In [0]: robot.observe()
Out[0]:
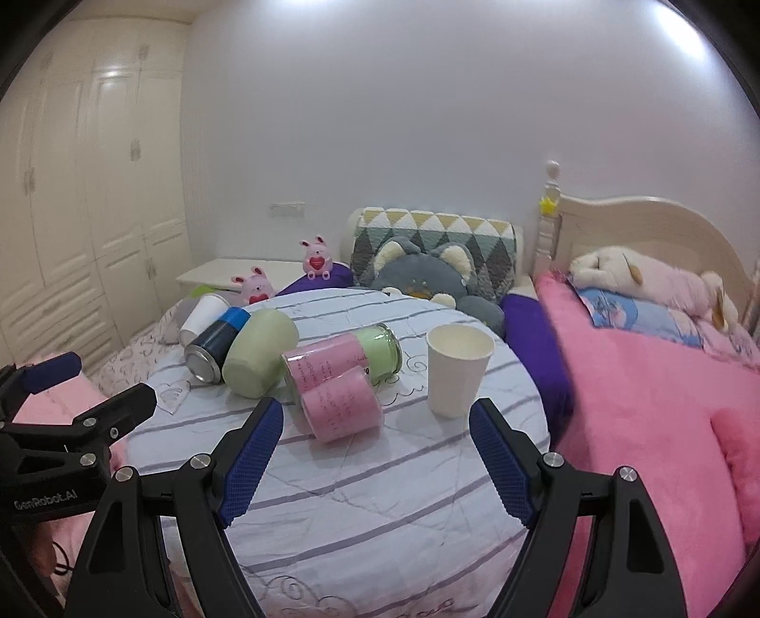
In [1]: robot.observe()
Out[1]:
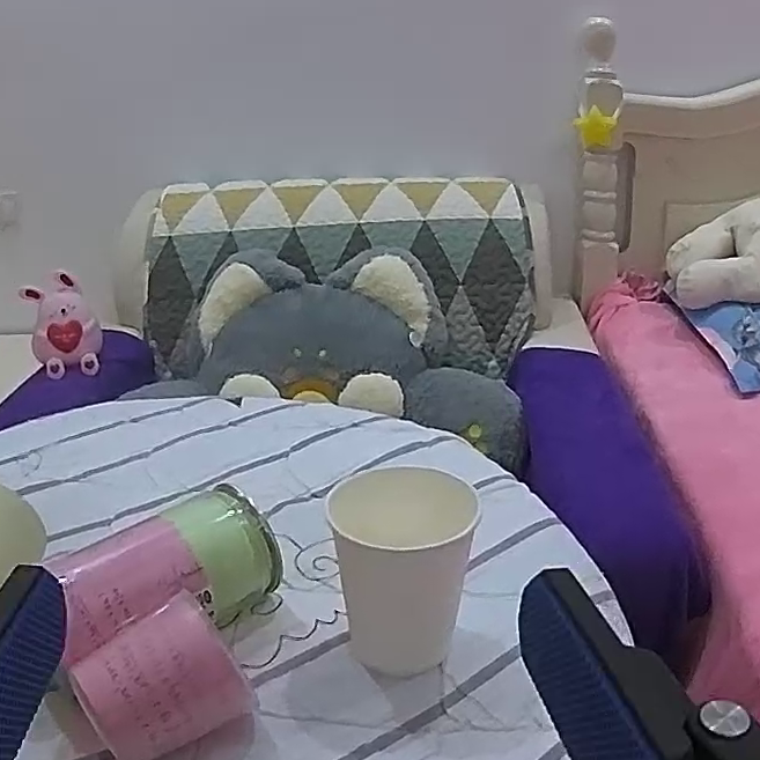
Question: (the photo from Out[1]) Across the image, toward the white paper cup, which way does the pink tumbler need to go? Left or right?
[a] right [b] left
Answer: a

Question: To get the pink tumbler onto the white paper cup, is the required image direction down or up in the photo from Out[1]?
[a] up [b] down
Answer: a

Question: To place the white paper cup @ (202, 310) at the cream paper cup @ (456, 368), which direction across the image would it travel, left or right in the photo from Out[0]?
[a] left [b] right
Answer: b

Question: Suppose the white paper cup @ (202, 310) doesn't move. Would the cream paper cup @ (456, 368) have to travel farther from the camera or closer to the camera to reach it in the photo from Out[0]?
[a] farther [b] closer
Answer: a

